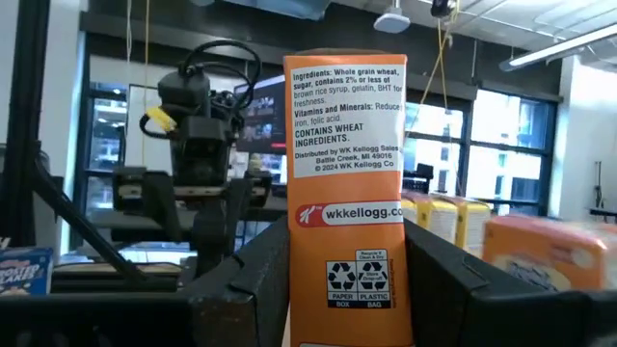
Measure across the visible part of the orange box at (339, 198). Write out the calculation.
Real span: about 3.1 cm
Opposite edges: (288, 199), (400, 197)
Span in pixels = sqrt((400 - 288)^2 + (199 - 197)^2) = 112 px
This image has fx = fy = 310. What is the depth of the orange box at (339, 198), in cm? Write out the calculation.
Depth = focal length * real span / span in pixels = 310 * 3.1 / 112 = 8.6 cm
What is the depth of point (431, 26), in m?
3.843
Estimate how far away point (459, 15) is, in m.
3.609
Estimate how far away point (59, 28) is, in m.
2.970
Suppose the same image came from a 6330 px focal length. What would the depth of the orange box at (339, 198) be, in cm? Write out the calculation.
Depth = focal length * real span / span in pixels = 6330 * 3.1 / 112 = 175.2 cm
